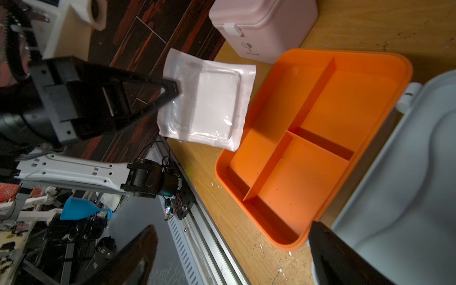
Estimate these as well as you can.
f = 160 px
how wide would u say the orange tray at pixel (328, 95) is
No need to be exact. It's about 8 inches across.
